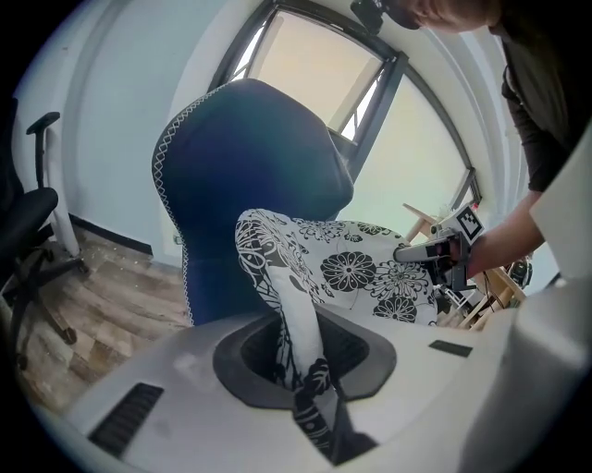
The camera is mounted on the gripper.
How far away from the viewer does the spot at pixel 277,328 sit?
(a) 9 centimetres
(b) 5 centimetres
a
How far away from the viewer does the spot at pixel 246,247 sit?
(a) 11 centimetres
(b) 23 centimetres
a
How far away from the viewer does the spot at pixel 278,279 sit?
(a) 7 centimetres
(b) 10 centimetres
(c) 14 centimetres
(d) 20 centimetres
b
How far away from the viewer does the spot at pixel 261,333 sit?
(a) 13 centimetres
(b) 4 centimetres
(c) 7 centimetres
c
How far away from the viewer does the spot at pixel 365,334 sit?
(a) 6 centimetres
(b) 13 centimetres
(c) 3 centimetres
a
